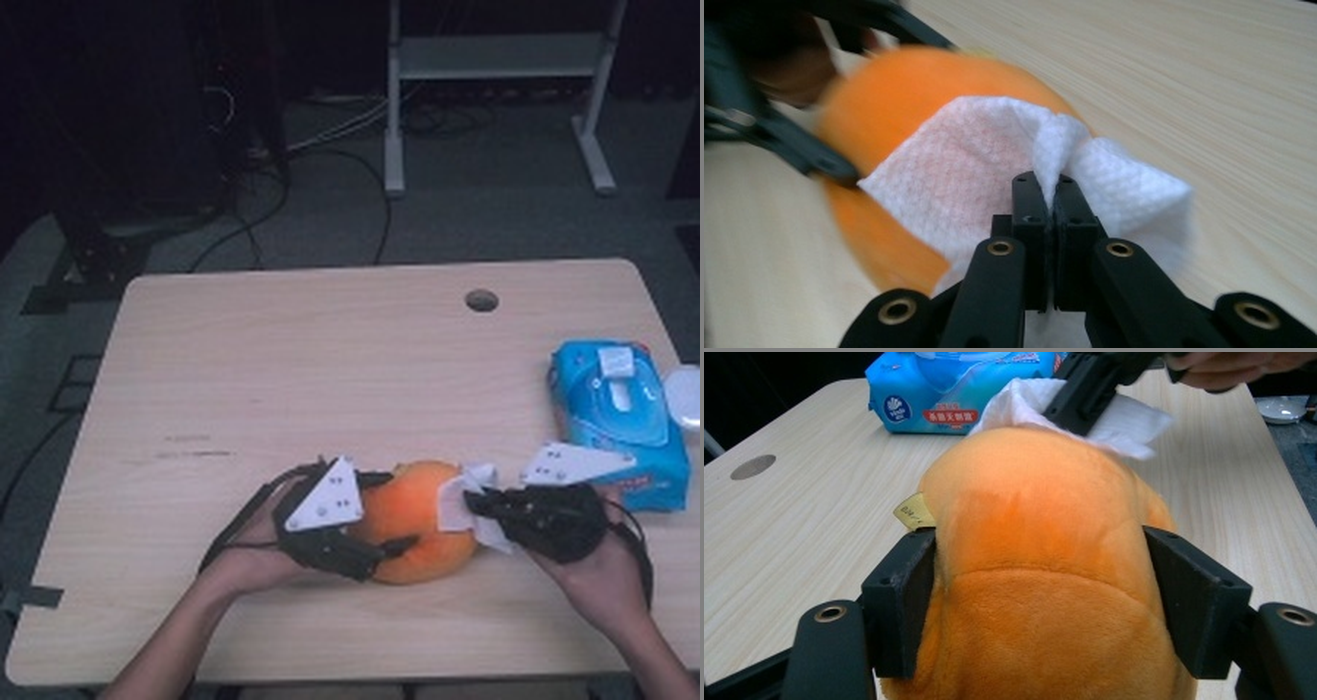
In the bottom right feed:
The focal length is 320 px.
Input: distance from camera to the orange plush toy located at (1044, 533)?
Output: 7.5 centimetres
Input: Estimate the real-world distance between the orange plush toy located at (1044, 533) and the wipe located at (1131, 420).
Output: 10.5 centimetres
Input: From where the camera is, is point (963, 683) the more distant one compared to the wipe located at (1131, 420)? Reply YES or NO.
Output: NO
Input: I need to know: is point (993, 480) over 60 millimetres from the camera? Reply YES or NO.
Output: YES
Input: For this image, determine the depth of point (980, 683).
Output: 6.8 centimetres
